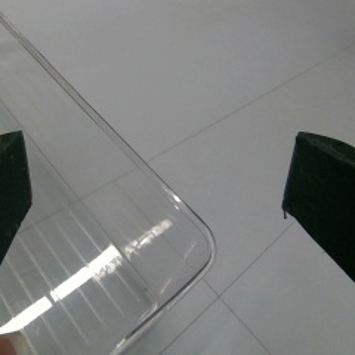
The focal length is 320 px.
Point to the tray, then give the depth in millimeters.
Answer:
(83, 244), 161 millimeters

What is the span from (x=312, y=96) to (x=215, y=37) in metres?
0.11

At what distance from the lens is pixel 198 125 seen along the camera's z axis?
0.25 m

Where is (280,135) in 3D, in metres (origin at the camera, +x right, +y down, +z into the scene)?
(0.080, -0.033, 0.265)

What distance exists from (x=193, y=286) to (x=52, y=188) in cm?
9.4

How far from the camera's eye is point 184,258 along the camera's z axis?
0.17 m

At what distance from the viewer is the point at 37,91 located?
222 millimetres

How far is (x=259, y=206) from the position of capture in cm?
21.3

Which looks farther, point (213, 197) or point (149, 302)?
point (213, 197)

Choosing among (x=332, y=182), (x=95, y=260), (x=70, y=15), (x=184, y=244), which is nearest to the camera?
(x=332, y=182)

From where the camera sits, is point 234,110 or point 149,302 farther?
point 234,110

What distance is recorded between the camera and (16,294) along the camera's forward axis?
13.7cm

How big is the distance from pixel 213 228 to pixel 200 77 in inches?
5.97

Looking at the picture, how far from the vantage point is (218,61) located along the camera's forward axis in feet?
1.02

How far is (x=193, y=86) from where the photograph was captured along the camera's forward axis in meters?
0.28

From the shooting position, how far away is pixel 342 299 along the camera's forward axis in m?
0.19

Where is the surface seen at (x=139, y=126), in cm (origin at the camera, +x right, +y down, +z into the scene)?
(-2.7, -3.6, 22.8)

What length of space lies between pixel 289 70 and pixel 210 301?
258 millimetres
